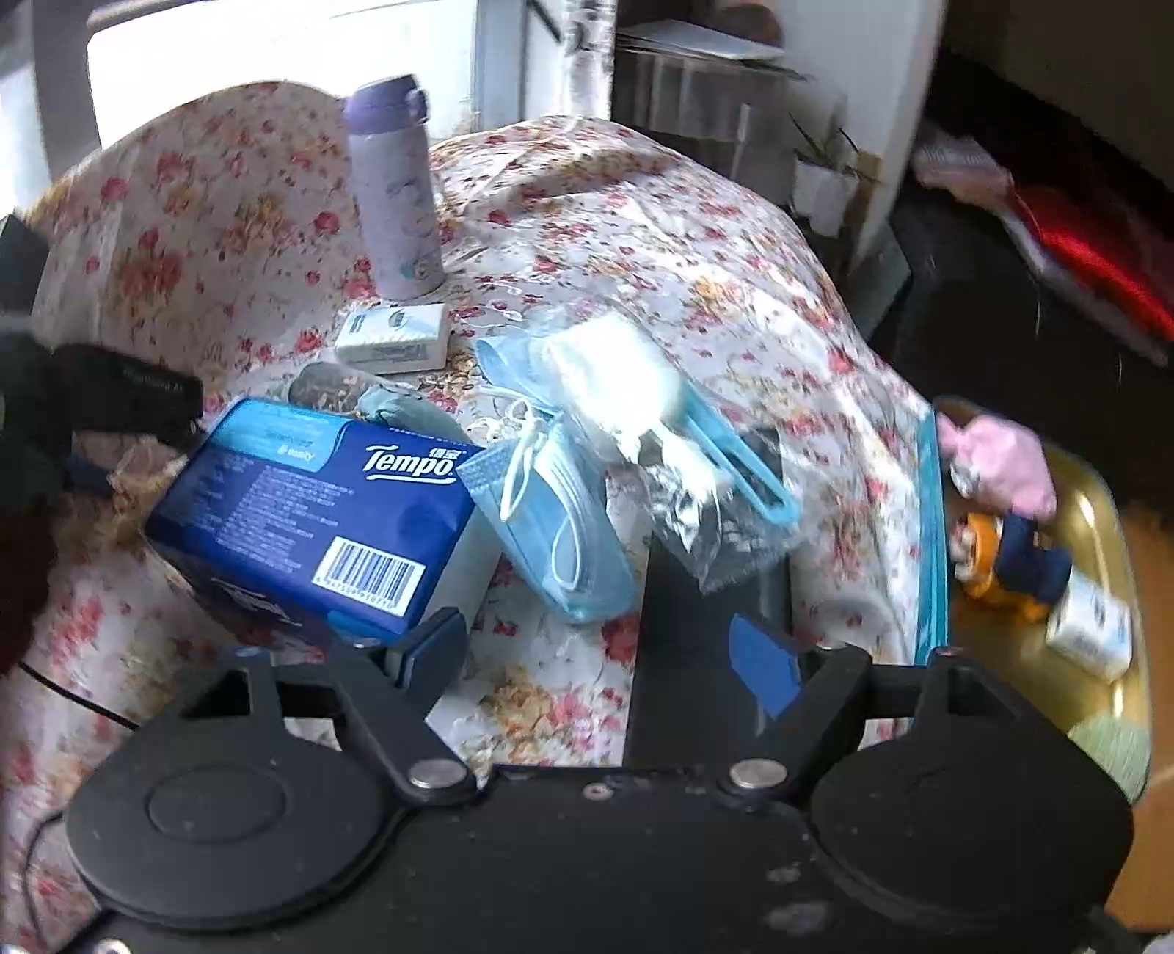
Input: Between the gold tray located at 1004,643 and the lilac bottle located at 385,114, how far is it in centimeters? A rough figure will do.
Output: 53 centimetres.
Input: need width of the blue face mask located at 532,485
(in centimeters) A rough figure will do.
Output: 4 centimetres.
Input: how big is the blue face mask located at 532,485 lengthwise
(in centimeters) A rough figure will do.
Output: 7 centimetres.
Input: camera to the gold tray distance pls
(in centimeters) A rough figure will do.
Output: 25 centimetres.
